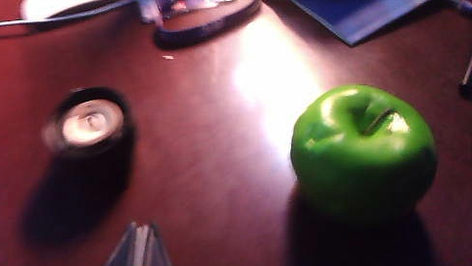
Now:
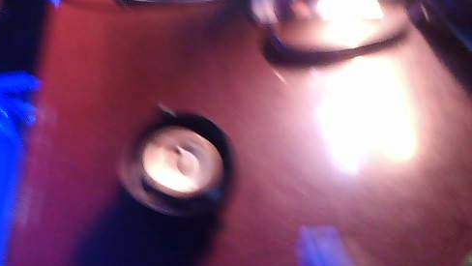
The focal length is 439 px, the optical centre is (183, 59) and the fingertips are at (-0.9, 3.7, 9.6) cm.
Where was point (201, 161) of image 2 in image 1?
[106, 116]
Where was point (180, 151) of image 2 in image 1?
[90, 114]
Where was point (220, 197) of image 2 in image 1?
[123, 137]
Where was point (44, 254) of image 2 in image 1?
out of view
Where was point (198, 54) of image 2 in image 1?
[101, 53]
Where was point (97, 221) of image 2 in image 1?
[36, 190]
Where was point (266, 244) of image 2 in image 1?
[168, 171]
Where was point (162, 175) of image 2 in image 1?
[79, 135]
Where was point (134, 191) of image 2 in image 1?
[60, 152]
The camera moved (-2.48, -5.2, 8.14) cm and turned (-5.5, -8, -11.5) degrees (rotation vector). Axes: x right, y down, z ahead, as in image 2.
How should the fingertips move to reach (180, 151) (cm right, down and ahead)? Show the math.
Match in image 1: (90, 114)
Lens distortion: small
With the camera's turn undone = (90, 114) rotated by (5.5, 8, 11.5) degrees = (148, 58)
Shift in y = 58 - 151 = -93 px
Pixels from centre = 58 - 59 = -1 px
Depth = (focal length * move down - pixels from centre * move ahead) / shift = (439 * (-5.2) - (-1) * 8.14) / (-93) = (-2282.8 - (-8.14)) / (-93) = -2274.66 / (-93) = 24.5 cm
Right of the camera = (x - centre x) * depth / focal length = (180 - 183) * 24.5 / 439 = -0.2 cm
Down from the camera = (y - centre y) * depth / focal length = (151 - 59) * 24.5 / 439 = 5.1 cm
From the fingertips = (right, down, depth) - fingertips = (-0.2, 5.1, 24.5) - (-0.9, 3.7, 9.6) = (0.7, 1.4, 14.9) cm
Between the fingers? no
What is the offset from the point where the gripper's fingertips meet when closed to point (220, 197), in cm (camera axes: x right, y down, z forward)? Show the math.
Match in image 1: (123, 137)
Lens distortion: small
With the camera's turn undone = (123, 137) rotated by (5.5, 8, 11.5) degrees = (175, 87)
Shift in y = 87 - 197 = -110 px
Pixels from centre = 87 - 59 = 28 px
Depth = (focal length * move down - pixels from centre * move ahead) / shift = (439 * (-5.2) - 28 * 8.14) / (-110) = (-2282.8 - 227.92) / (-110) = -2510.72 / (-110) = 22.8 cm
Right of the camera = (x - centre x) * depth / focal length = (220 - 183) * 22.8 / 439 = 1.9 cm
Down from the camera = (y - centre y) * depth / focal length = (197 - 59) * 22.8 / 439 = 7.2 cm
From the fingertips = (right, down, depth) - fingertips = (1.9, 7.2, 22.8) - (-0.9, 3.7, 9.6) = (2.8, 3.5, 13.2) cm
Between the fingers? no
